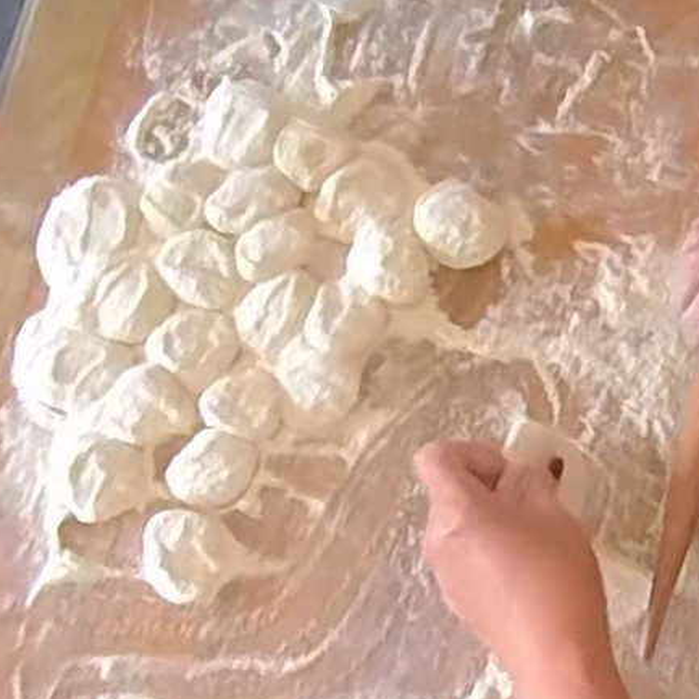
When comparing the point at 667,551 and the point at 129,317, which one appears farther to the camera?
the point at 129,317

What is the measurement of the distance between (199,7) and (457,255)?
0.24 meters

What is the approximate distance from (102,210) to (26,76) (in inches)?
5.15

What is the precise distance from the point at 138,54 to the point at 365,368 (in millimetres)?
252

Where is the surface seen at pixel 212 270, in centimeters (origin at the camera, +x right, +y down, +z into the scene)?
(-7.9, -4.8, 62.5)

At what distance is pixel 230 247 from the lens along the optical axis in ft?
2.06

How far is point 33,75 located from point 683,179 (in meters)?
0.43

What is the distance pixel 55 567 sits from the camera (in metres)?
0.62

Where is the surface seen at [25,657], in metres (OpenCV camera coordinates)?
(-0.177, 0.170, 0.619)

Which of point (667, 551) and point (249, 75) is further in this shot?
point (249, 75)

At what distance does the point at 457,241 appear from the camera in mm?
601

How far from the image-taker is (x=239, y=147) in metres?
0.64

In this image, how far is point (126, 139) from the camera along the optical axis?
65.8cm

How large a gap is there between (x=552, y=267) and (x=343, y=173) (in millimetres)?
138

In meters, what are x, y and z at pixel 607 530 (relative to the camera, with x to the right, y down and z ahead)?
(0.146, 0.102, 0.579)

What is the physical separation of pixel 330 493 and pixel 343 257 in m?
0.14

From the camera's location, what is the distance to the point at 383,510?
0.60 m

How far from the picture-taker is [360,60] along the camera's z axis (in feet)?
2.12

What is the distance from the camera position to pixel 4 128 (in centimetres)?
69.8

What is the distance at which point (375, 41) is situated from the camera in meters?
0.64
